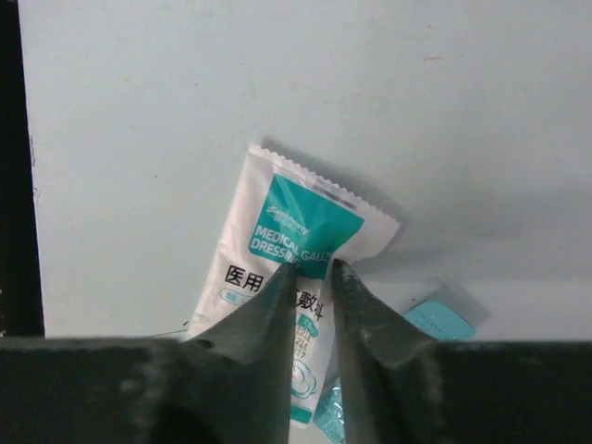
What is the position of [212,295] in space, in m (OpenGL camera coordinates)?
(-0.032, -0.029, -0.156)

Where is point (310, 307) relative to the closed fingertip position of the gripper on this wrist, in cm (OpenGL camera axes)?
(-0.1, -1.5, -0.3)

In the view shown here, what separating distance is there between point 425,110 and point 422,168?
0.02 metres

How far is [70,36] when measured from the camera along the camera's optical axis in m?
0.14

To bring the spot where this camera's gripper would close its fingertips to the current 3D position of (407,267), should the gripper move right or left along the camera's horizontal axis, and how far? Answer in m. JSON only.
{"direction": "right", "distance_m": 0.035}

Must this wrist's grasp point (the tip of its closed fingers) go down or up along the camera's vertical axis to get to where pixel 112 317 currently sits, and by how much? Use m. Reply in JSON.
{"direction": "down", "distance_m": 0.022}

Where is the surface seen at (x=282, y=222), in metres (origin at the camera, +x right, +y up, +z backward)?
(-0.005, 0.000, -0.144)

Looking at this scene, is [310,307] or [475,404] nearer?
[475,404]

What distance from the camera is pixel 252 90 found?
137mm

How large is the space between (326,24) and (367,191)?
0.06m

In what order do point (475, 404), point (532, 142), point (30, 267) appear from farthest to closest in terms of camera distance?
point (30, 267), point (532, 142), point (475, 404)

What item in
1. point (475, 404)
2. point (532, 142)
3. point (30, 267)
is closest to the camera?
point (475, 404)

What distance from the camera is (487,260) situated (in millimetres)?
144

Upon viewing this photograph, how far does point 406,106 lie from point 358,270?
2.41 inches

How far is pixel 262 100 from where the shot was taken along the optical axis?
0.14m

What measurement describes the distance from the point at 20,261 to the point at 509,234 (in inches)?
7.46

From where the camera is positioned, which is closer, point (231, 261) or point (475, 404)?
point (475, 404)

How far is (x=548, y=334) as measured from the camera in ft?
0.49

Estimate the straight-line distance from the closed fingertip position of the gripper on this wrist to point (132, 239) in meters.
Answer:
0.07

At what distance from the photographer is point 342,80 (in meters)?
0.13

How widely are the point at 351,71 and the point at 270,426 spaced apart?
11.0cm

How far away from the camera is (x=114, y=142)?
0.481 ft

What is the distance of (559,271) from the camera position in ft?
0.47

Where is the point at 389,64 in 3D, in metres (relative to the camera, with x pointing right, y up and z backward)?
(0.031, 0.052, -0.130)

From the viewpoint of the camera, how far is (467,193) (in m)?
0.14

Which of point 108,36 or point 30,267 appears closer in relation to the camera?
point 108,36

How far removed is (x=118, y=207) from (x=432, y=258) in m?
0.12
